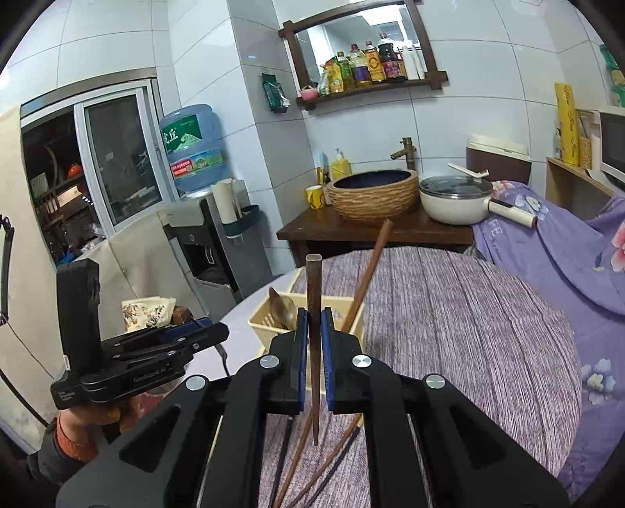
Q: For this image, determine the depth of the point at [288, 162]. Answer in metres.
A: 1.108 metres
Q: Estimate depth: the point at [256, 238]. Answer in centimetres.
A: 118.2 centimetres
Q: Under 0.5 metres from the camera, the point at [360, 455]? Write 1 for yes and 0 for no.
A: 1
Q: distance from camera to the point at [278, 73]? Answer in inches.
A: 38.1 inches
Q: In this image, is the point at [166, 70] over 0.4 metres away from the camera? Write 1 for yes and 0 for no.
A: 1
